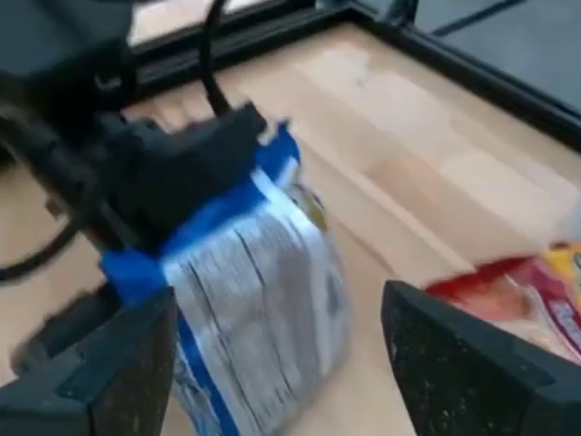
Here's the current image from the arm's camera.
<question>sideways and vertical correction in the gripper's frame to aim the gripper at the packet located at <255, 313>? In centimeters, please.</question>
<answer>left 0.2 / down 4.1</answer>
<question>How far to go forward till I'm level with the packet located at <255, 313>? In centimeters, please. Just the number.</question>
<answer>7.1</answer>
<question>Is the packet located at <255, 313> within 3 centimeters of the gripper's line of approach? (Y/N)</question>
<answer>N</answer>
